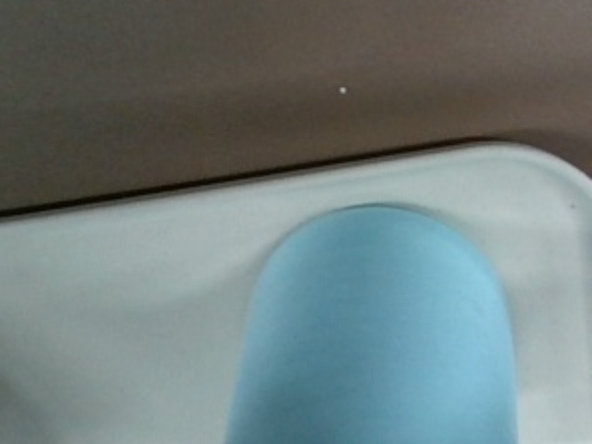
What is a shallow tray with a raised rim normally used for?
holding or carrying items
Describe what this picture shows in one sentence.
A close-up view shows a smooth light blue rounded object, possibly a cup, over a whitish tray-like surface with a rounded corner, against a brown background.
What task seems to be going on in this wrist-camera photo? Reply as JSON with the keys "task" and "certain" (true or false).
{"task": "picking up or placing an object at a tray", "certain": false}
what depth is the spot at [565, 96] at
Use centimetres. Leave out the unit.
18.1
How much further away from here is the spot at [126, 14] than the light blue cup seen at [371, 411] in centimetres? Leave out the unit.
4.9
